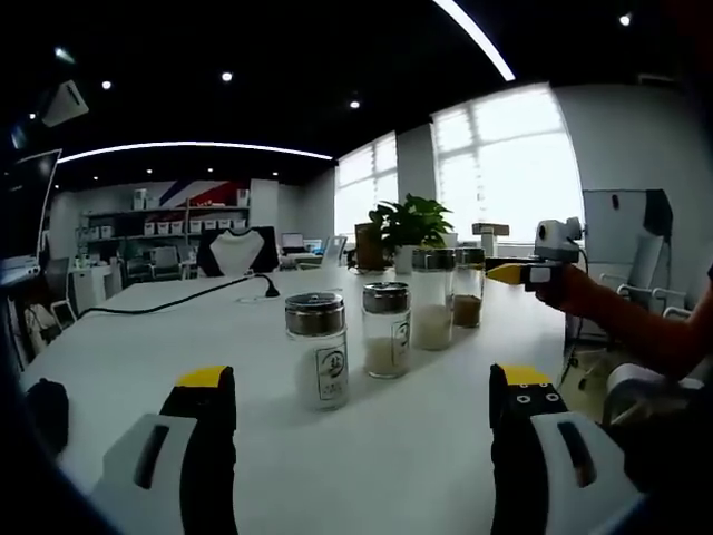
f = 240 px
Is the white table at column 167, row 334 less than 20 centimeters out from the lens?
Nope

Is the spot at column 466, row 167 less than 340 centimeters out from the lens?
Yep

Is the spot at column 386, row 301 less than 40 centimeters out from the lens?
Yep

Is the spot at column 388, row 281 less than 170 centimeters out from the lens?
Yep

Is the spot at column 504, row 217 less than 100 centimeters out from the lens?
Nope

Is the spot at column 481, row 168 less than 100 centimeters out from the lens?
Nope

